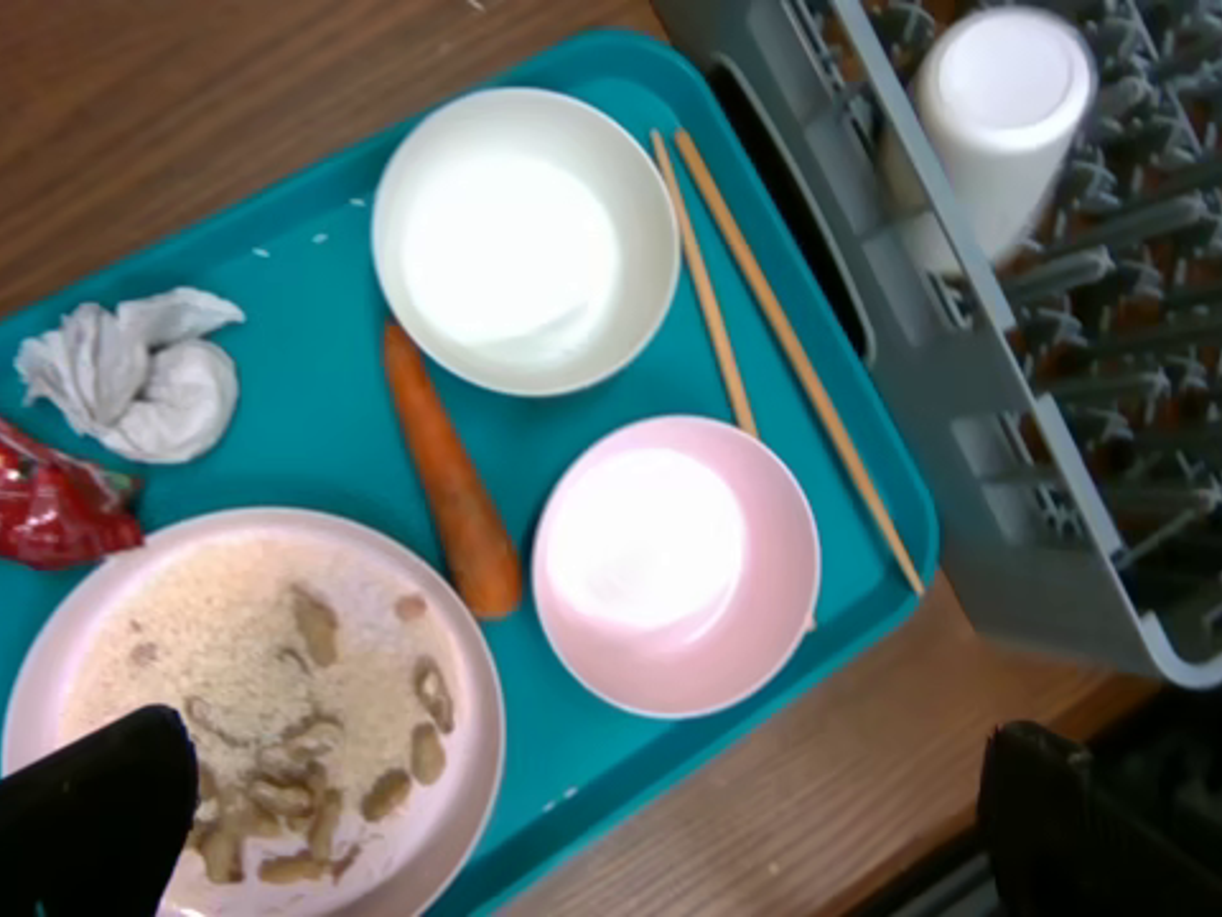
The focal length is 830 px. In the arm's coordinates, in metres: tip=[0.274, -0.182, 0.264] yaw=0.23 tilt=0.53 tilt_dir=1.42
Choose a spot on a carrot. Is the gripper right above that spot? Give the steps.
Carrot: pixel (477, 546)
Going straight down, the gripper lands at: (458, 564)
Offset right in the image ≈ 0.007 m
Offset up in the image ≈ 0.008 m
Image right, in the arm's axes = (cos(yaw), sin(yaw)) = (cos(0.23), sin(0.23)) = (0.974, 0.228)
Image up, in the arm's axes = (-sin(yaw), cos(yaw)) = (-0.228, 0.974)
Move = offset right × image right + offset up × image up = 0.007 × (0.974, 0.228) + 0.008 × (-0.228, 0.974) = (0.005, 0.009) m
New position = tip + move = (0.274, -0.182) + (0.005, 0.009) = (0.279, -0.173) m
Distance to move = √(0.005² + 0.009²) = 0.010 m
Lined up (within 0.02 m)? 0.010 < 0.02, so yes
